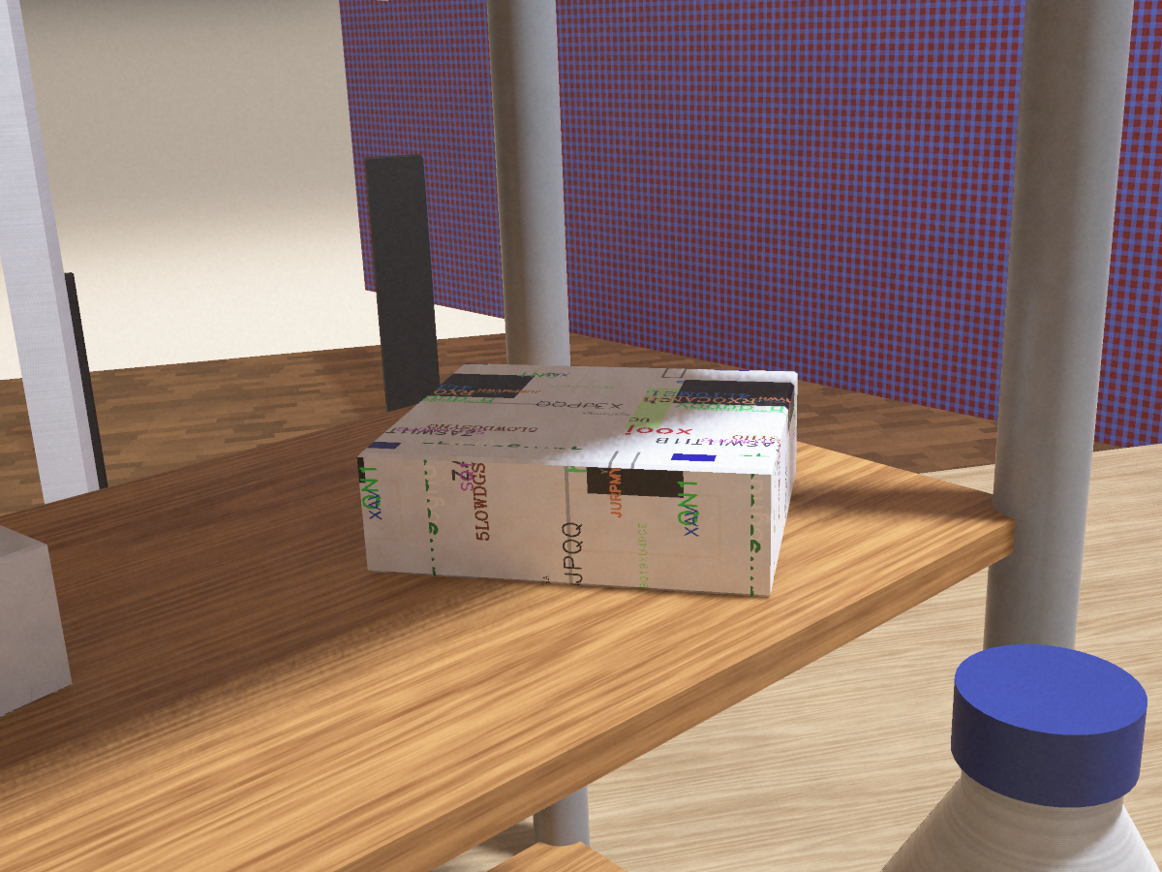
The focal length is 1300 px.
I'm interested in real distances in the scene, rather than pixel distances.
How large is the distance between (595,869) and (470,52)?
473.6 centimetres

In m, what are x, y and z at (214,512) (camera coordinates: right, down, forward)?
(-0.092, 0.019, 0.327)

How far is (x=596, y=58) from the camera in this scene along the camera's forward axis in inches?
175.63

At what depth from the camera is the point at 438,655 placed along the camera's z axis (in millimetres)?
250

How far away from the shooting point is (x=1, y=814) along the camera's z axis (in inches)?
8.05

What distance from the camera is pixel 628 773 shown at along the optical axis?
548 mm

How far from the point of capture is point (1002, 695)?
0.698 feet

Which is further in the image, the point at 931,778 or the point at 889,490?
the point at 931,778

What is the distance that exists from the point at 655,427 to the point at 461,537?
0.160ft

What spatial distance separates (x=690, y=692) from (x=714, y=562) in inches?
1.55

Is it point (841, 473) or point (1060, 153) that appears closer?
point (1060, 153)

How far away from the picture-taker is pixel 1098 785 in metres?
0.204

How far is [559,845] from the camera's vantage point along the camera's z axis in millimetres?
488

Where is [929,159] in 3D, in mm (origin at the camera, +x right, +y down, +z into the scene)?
(977, -776, 3654)

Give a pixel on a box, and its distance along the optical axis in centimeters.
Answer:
(588,478), 26.8 centimeters

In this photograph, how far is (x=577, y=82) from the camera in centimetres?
455.1

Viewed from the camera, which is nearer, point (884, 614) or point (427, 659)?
point (427, 659)

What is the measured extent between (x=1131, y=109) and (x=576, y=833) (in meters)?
3.204
